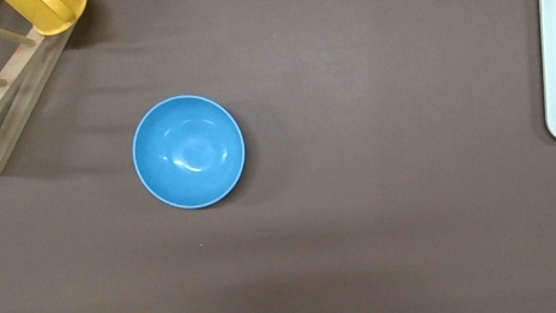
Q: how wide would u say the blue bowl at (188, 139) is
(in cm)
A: Looks like 13.6 centimeters.
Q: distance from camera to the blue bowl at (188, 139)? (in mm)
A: Looks like 590 millimeters.
